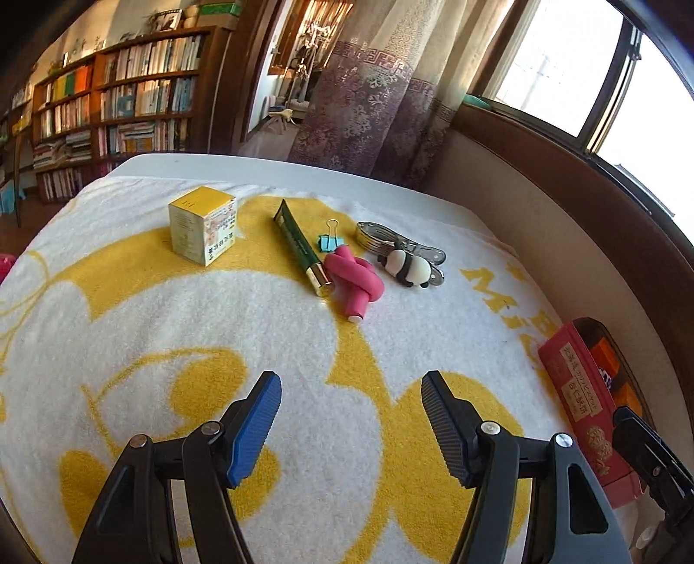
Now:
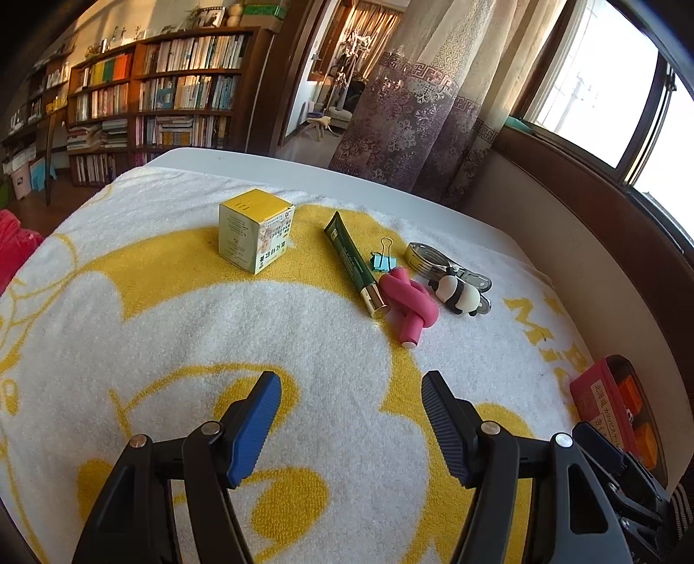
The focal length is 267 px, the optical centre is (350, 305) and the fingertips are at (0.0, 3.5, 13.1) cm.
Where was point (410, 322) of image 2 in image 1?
[355, 296]
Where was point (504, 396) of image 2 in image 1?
[463, 364]
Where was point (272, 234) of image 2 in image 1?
[217, 227]
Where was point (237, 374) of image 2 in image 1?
[190, 358]
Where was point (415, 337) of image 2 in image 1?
[361, 311]
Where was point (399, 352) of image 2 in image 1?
[346, 326]
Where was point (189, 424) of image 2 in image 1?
[151, 408]
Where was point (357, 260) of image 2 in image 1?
[301, 243]
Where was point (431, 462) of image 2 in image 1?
[384, 432]
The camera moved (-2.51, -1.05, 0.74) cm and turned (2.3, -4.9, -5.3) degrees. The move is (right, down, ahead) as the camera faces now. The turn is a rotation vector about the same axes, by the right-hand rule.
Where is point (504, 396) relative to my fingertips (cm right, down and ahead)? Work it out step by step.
In image 1: (463, 364)
Lens distortion: too large to triangulate
Estimated depth ≈ 19.9 cm
Right of the camera ≈ 13.7 cm
Down from the camera ≈ 8.1 cm
From the fingertips = (right, down, depth) - fingertips = (13.7, 8.1, 19.9) - (0.0, 3.5, 13.1) = (13.7, 4.6, 6.8) cm
Would closing now pinch that exact spot? no
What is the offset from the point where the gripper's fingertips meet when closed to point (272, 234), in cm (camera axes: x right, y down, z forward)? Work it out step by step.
In image 1: (217, 227)
Lens distortion: too large to triangulate
Estimated depth ≈ 19.5 cm
Right of the camera ≈ -6.1 cm
Down from the camera ≈ -5.4 cm
From the fingertips = (right, down, depth) - fingertips = (-6.1, -5.4, 19.5) - (0.0, 3.5, 13.1) = (-6.1, -8.9, 6.4) cm
Would closing now pinch that exact spot? no
